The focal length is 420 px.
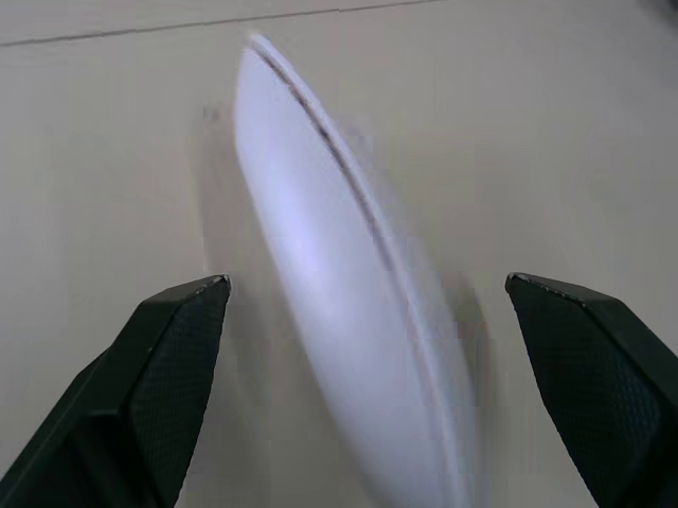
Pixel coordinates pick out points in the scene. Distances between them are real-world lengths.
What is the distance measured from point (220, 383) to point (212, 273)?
0.03m

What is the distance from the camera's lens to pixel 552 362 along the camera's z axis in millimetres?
81

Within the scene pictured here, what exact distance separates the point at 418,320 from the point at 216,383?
54 mm

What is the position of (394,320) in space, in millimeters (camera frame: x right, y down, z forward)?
(9, 11, 66)

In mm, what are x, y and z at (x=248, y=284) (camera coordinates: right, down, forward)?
(-23, 8, 110)

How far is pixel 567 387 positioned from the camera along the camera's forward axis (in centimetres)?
7.6

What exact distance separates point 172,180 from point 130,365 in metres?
0.08

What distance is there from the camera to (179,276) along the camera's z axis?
4.39 inches

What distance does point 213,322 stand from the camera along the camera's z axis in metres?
0.09

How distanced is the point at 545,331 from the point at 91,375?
82mm

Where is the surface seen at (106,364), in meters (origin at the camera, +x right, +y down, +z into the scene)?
(-0.034, 0.017, 0.061)

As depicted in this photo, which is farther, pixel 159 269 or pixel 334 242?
pixel 159 269

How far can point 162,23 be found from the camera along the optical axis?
150 millimetres

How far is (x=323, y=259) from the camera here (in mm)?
73

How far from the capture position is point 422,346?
6.5 cm

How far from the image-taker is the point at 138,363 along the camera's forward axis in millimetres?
61

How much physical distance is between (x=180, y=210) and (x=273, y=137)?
0.05m

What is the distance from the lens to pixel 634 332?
6.5 cm

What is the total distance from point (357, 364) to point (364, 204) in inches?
1.10

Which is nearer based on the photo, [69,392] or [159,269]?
[69,392]

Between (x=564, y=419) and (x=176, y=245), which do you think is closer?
(x=564, y=419)
